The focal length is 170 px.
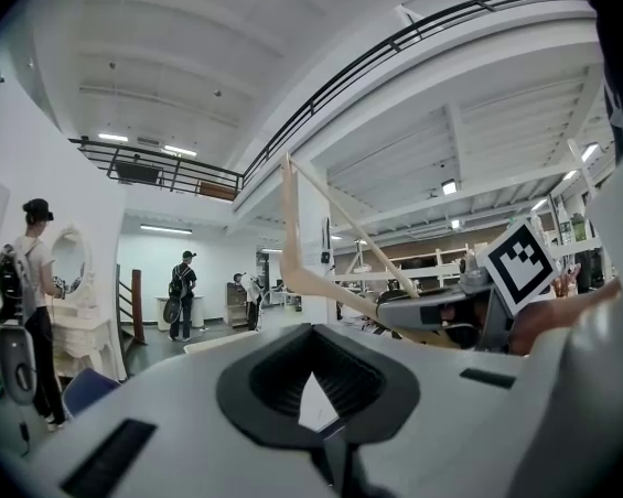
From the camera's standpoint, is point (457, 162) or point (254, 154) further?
point (254, 154)

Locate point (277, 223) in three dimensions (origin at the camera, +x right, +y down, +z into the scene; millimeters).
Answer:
(-906, -687, 4316)

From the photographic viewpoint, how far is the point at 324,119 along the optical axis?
4.670 feet

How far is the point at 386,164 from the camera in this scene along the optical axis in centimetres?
210.9

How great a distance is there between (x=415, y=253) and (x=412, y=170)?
13.232ft

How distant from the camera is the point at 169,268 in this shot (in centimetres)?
340.4

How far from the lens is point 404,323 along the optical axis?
0.163 meters

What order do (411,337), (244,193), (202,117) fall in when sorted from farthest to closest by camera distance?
(202,117) → (244,193) → (411,337)

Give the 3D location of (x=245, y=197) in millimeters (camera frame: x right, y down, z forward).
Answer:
(-1240, -959, 2916)

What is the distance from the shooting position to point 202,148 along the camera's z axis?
5.176 metres

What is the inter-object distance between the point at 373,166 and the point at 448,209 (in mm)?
1442

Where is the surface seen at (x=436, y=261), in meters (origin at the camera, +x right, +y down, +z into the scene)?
(4.246, 0.451, 4.887)

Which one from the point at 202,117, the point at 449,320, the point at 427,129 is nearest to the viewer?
the point at 449,320

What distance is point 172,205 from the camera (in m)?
2.643

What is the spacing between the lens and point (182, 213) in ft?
9.104

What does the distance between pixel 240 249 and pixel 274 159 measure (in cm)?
342.1

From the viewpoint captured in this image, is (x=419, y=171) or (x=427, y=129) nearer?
(x=427, y=129)

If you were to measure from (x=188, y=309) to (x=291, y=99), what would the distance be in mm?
4982

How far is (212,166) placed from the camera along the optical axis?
331.6 cm

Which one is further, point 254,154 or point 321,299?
point 254,154

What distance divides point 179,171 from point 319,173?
11.959 ft

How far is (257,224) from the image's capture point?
392.4cm

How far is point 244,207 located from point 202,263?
2.236m
